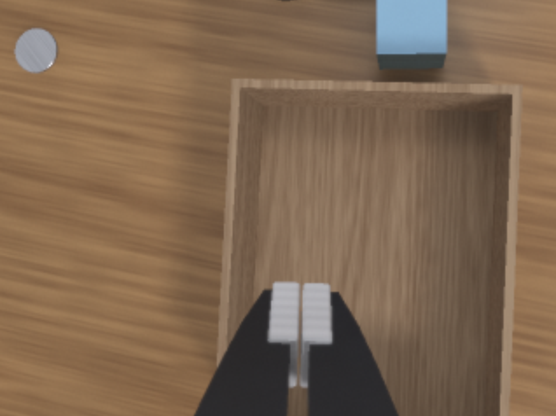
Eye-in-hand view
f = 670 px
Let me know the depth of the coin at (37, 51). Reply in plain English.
The distance from the camera to the coin at (37, 51) is 30.9 cm.

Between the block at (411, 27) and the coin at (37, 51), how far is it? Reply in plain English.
The direct distance between the coin at (37, 51) and the block at (411, 27) works out to 16.9 cm.

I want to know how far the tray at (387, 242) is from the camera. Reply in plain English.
The tray at (387, 242) lies at roughly 27.7 cm from the camera.

